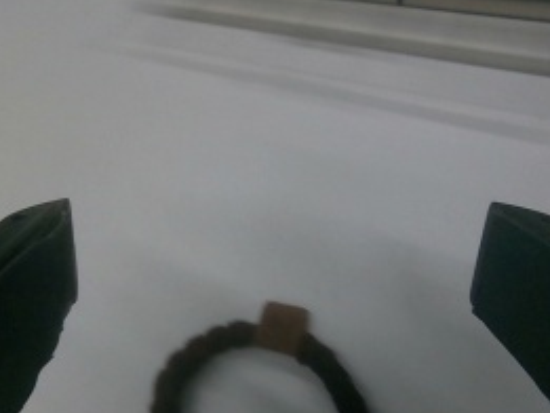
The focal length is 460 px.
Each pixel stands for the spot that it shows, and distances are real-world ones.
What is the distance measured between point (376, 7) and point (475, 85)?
7.5cm

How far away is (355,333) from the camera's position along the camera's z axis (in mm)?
145

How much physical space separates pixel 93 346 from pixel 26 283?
3.60 inches

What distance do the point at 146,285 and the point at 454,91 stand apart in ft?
0.491

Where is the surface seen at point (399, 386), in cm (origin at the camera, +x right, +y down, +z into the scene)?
(3.5, 5.1, 13.5)

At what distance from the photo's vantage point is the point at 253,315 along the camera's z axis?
15.2cm

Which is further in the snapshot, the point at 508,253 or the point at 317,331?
the point at 317,331

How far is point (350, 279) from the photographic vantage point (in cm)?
15.6

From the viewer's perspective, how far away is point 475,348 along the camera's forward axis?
0.140 m

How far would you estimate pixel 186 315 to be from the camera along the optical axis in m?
0.154

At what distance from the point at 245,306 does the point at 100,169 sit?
96 mm

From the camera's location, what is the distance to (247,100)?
0.703 ft

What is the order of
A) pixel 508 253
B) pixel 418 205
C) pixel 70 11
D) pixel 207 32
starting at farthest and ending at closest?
pixel 70 11
pixel 207 32
pixel 418 205
pixel 508 253

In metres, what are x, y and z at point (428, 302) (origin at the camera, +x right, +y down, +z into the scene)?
(0.047, 0.030, 0.149)

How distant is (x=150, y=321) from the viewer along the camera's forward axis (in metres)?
0.154

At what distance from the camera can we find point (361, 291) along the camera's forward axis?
0.504 feet

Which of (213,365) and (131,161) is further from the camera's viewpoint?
(131,161)

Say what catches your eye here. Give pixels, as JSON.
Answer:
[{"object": "hair tie", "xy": [260, 388]}]
